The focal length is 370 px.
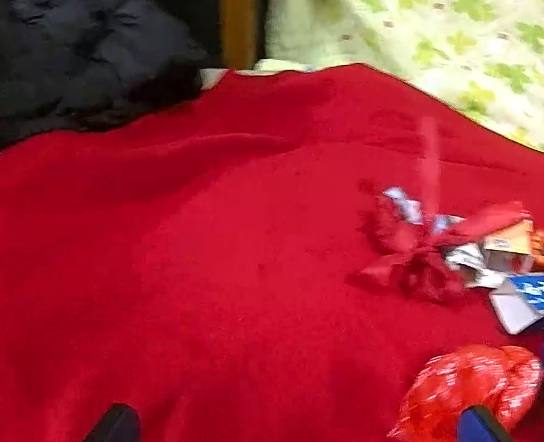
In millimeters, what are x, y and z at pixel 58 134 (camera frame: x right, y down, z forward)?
(-250, -115, 385)

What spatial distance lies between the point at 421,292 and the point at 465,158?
0.368m

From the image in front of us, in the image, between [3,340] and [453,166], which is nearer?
[3,340]

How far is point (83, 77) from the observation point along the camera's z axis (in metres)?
0.436

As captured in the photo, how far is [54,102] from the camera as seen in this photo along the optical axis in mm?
393

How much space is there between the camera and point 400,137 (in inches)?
23.16

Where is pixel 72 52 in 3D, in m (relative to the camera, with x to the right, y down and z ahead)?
(-0.290, -0.263, 0.454)

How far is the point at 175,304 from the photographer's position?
0.284 m

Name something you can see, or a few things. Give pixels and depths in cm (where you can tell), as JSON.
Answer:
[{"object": "red blanket", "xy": [176, 278], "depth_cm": 30.9}, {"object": "red ribbon", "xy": [413, 254], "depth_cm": 29.7}, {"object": "crumpled red foil wrapper", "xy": [468, 394]}]

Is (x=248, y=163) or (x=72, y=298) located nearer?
(x=72, y=298)

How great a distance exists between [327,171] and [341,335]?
0.268 m

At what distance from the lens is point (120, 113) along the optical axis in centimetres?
47.6

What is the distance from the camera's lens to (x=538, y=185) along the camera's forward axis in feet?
1.592

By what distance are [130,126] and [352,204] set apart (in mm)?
319

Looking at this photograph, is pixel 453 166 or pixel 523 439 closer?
pixel 523 439

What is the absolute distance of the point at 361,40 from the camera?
0.901 metres

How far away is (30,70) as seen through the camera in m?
0.404

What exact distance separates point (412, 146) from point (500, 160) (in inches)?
6.32
